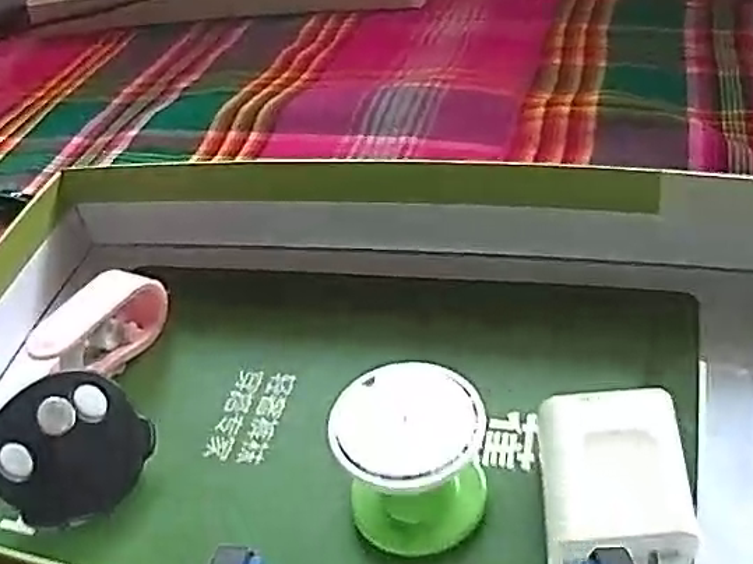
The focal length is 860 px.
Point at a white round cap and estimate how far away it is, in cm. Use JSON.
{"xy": [407, 423], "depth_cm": 18.4}
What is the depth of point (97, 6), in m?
0.455
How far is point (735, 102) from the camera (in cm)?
32.6
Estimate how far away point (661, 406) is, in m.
0.191
